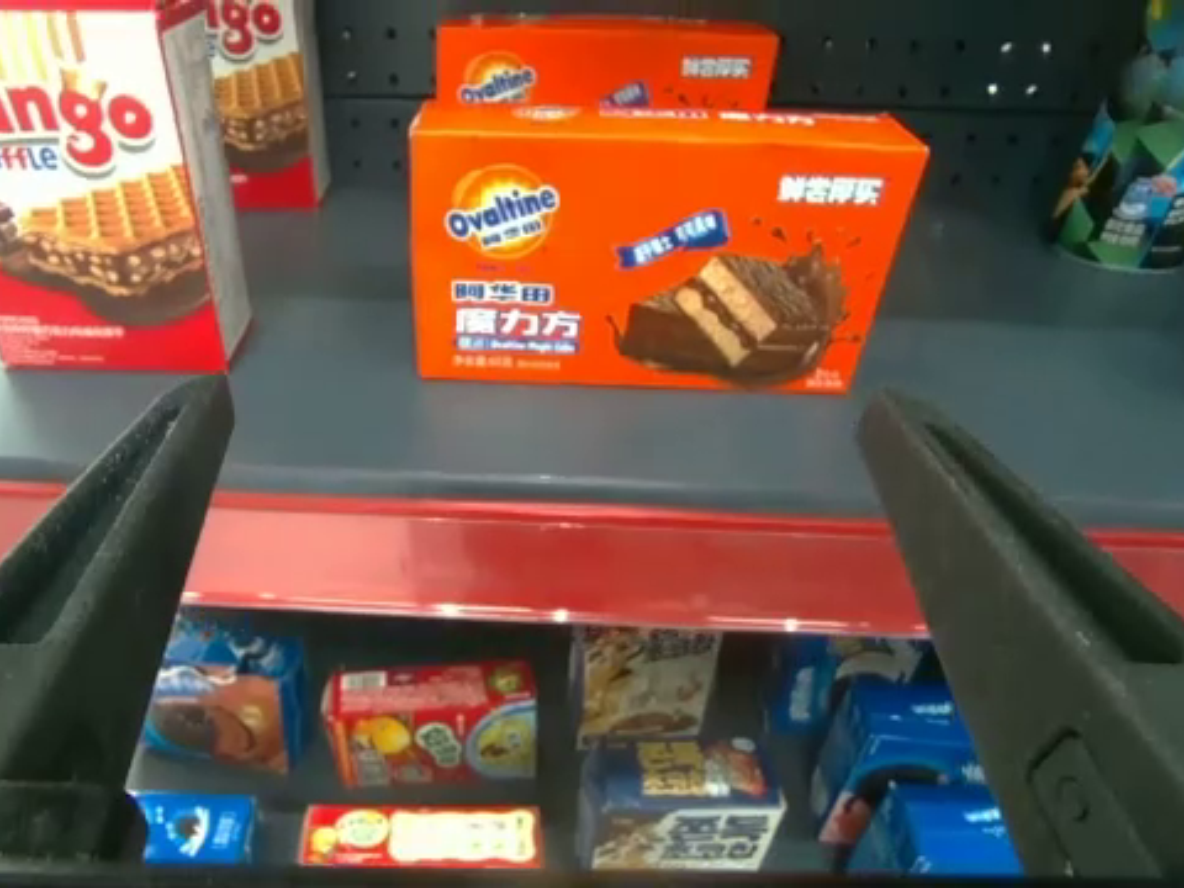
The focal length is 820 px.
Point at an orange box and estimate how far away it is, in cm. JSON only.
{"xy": [654, 245], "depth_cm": 28.3}
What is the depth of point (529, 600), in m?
0.275
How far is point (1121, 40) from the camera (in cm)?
43.5
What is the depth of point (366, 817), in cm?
50.8
